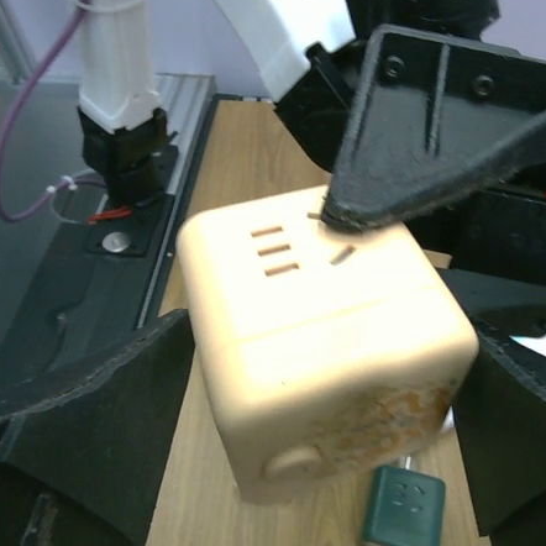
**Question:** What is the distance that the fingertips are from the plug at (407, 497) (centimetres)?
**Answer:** 27.9

